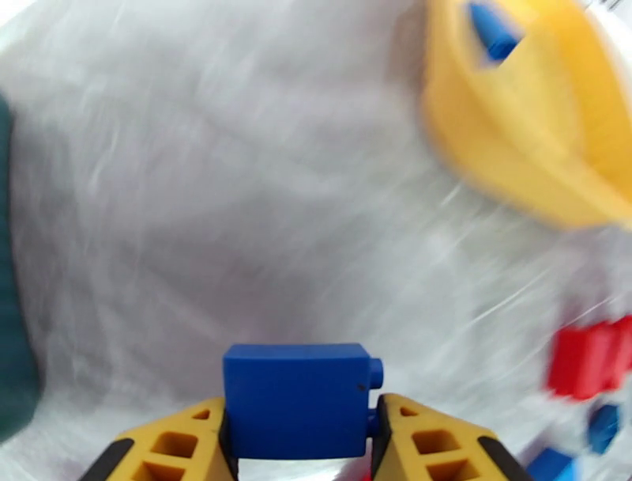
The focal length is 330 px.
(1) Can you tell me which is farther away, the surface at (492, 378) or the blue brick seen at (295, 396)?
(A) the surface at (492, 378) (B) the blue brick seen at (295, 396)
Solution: A
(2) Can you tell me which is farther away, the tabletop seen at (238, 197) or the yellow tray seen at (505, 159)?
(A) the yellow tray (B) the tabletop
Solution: B
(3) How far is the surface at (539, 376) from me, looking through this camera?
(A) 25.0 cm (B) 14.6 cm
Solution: B
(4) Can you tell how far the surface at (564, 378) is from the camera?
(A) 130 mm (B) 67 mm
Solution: A
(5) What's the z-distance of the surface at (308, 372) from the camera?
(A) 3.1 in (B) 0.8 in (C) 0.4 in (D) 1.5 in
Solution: A
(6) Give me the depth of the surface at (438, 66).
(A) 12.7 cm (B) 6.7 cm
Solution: A
